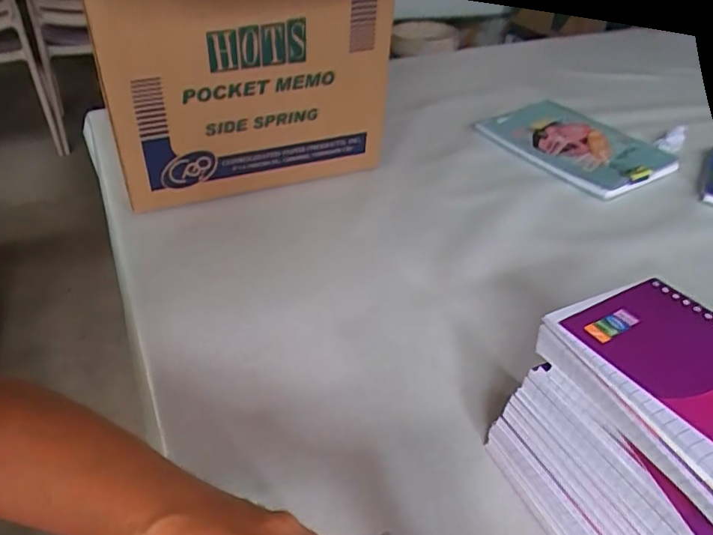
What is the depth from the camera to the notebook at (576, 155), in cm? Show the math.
Edge pixels: (474, 125), (678, 167)
Physical size across the view ≈ 29.8 cm
Size in the image = sqrt((678 - 474)^2 + (167 - 125)^2) = 208 px
Focal length ≈ 540 px
Distance = focal length * physical size / size in the image = 540 * 29.8 / 208 = 77.4 cm
